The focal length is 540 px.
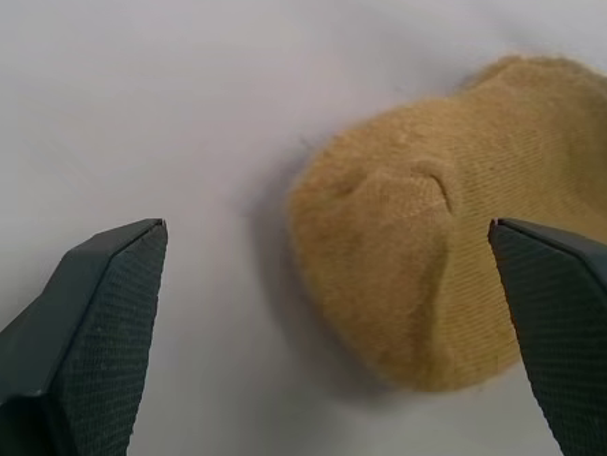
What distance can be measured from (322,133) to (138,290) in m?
0.081

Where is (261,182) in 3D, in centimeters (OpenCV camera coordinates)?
(-1.1, -1.1, 13.3)

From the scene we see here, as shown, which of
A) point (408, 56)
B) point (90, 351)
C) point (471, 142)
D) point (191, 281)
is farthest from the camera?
point (408, 56)

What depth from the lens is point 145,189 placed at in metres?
0.121

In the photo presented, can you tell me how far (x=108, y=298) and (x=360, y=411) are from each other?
0.062 metres

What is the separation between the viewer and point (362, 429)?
111 mm

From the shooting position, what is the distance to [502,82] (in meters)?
0.187

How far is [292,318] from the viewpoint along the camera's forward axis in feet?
0.384

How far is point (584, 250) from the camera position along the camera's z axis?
8.0 centimetres

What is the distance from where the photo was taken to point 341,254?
0.402ft

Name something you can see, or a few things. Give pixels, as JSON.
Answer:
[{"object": "sock", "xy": [498, 209]}]

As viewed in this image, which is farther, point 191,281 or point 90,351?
point 191,281

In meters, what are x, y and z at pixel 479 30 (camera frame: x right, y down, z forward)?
(0.076, -0.085, 0.230)

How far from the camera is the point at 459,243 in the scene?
0.437ft

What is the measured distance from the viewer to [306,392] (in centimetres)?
11.1

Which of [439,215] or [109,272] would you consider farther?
[439,215]

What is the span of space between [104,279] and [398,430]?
7.0 centimetres

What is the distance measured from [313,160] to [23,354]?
0.087m
